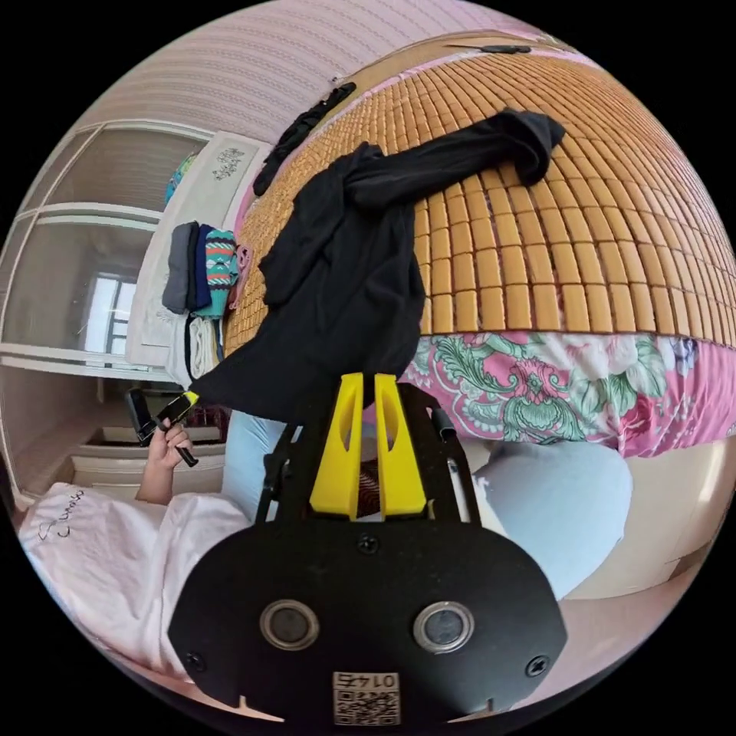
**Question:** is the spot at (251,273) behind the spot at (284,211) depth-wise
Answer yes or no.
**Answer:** yes

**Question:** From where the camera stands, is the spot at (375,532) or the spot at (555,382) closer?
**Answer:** the spot at (375,532)

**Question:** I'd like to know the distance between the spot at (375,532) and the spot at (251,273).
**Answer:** 697 mm

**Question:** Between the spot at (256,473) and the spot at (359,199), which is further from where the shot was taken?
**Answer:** the spot at (256,473)

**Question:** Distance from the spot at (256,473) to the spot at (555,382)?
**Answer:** 450 mm

